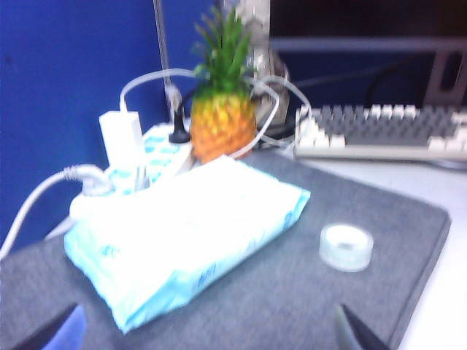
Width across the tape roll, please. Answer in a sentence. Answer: The breadth of the tape roll is about 45 mm.
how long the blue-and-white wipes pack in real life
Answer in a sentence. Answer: At full length, the blue-and-white wipes pack measures close to 196 mm.
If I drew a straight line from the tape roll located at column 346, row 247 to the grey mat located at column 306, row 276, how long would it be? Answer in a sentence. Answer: The direct distance between the tape roll and the grey mat works out to 51 mm.
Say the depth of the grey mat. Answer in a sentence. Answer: From the lens, the grey mat is about 283 mm away.
